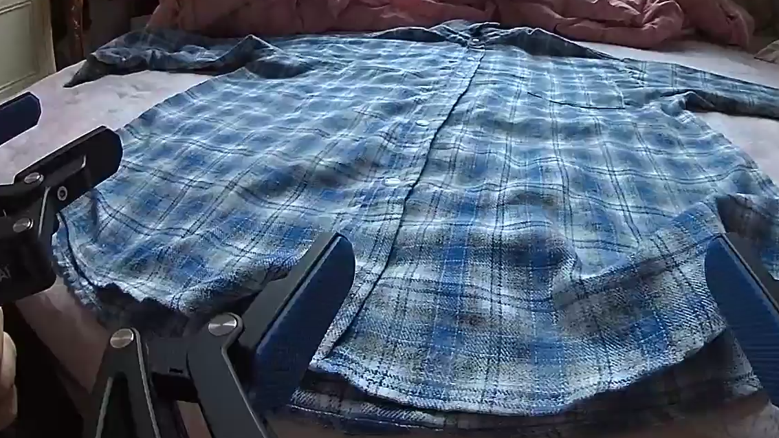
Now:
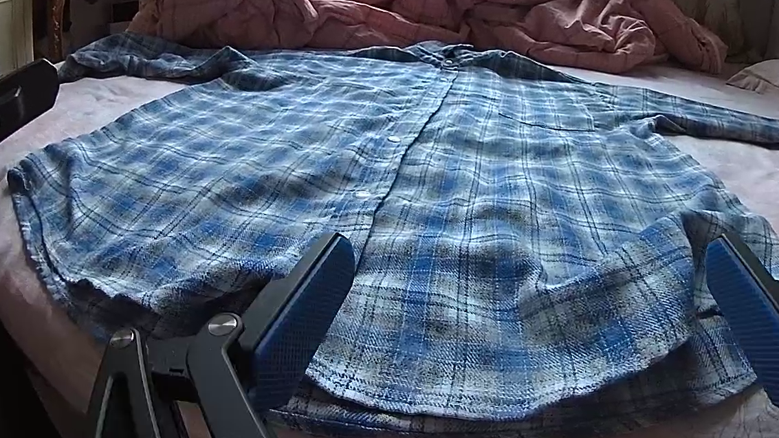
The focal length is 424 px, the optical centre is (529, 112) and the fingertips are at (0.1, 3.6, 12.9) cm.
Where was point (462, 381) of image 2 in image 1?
[496, 376]
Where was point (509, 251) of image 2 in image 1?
[542, 238]
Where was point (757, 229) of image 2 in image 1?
out of view
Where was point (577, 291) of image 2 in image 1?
[612, 281]
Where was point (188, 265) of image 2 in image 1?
[217, 263]
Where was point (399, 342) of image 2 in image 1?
[432, 336]
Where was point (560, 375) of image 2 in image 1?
[594, 369]
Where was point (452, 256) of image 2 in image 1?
[484, 244]
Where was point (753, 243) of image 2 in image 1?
out of view
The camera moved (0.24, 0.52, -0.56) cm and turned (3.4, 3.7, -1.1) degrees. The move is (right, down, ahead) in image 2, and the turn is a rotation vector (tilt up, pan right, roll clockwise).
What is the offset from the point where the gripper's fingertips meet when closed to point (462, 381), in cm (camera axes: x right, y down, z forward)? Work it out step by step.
Same point in image 1: (496, 376)
Lens distortion: too large to triangulate
Depth by eye ≈ 13.6 cm
Right of the camera ≈ -2.6 cm
Down from the camera ≈ 10.3 cm
From the fingertips = (right, down, depth) − fingertips = (-2.6, 10.3, 13.6) − (0.1, 3.6, 12.9) = (-2.7, 6.7, 0.7) cm
Would the fingertips close on that exact spot? no
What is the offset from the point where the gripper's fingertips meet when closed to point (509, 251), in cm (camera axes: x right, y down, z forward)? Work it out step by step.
Same point in image 1: (542, 238)
Lens distortion: too large to triangulate
Depth by eye ≈ 21.0 cm
Right of the camera ≈ -1.0 cm
Down from the camera ≈ 7.2 cm
From the fingertips = (right, down, depth) − fingertips = (-1.0, 7.2, 21.0) − (0.1, 3.6, 12.9) = (-1.1, 3.6, 8.1) cm
Would the fingertips close on that exact spot? no
